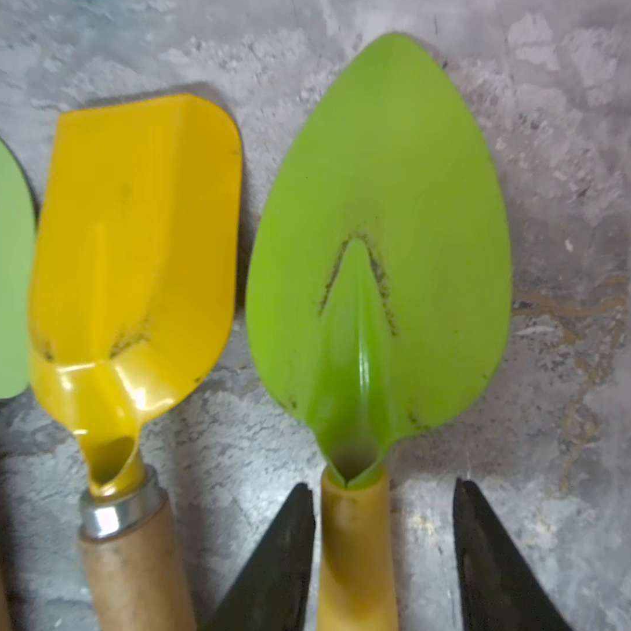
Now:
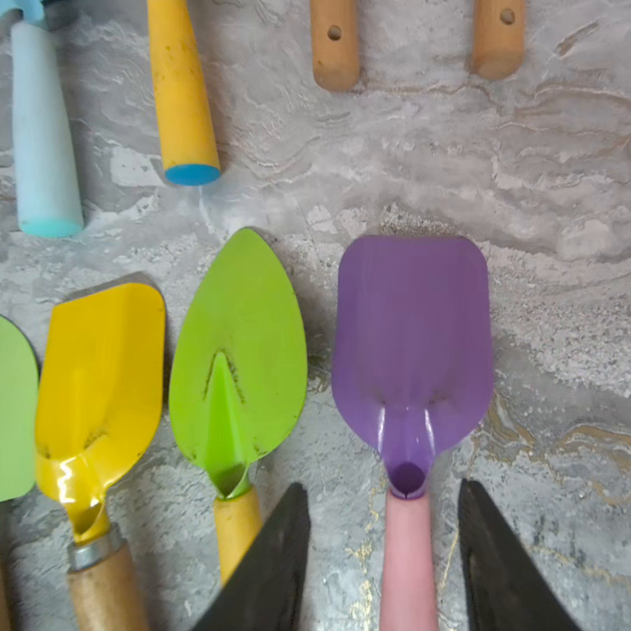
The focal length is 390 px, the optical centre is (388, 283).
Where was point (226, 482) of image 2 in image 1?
[345, 457]
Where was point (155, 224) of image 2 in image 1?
[235, 2]
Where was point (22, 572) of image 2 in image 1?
[13, 491]
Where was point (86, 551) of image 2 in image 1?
[109, 513]
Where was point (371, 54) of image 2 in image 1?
out of view
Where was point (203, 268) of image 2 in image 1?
[313, 94]
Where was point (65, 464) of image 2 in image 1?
[77, 374]
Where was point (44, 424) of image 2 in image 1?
[43, 304]
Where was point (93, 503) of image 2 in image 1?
[119, 434]
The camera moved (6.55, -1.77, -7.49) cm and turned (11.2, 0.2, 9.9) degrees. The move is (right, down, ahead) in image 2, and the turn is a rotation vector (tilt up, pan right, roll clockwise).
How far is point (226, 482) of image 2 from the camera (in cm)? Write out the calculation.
Match in image 1: (345, 457)
Lens distortion: small, but non-square pixels can throw off triangulation
Depth by eye ≈ 16.4 cm
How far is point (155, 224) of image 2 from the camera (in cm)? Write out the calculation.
Match in image 1: (235, 2)
Lens distortion: small, but non-square pixels can throw off triangulation
Depth by eye ≈ 20.8 cm
